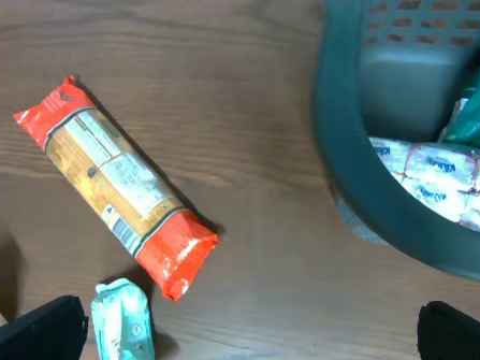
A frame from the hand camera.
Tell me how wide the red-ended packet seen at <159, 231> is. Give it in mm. 80 mm.
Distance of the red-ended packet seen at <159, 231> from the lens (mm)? 375 mm.
